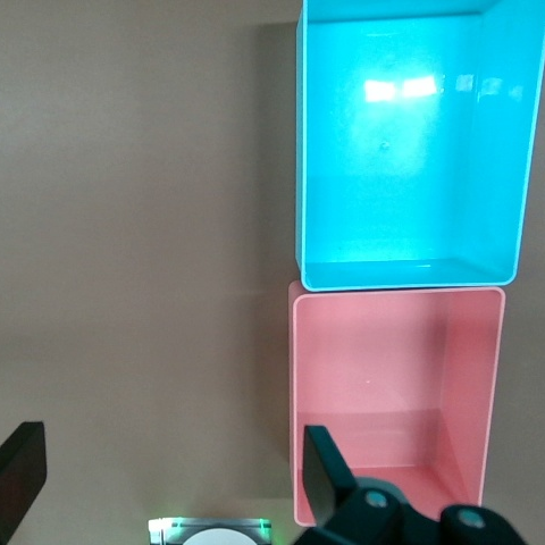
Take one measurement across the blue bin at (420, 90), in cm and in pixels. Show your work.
Actual size ≈ 24.3 cm
Edges: (298, 145), (531, 145)
Size in the image = 531 − 298 = 233 px
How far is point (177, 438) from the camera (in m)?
0.662
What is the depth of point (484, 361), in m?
0.536
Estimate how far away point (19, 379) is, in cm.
64.6
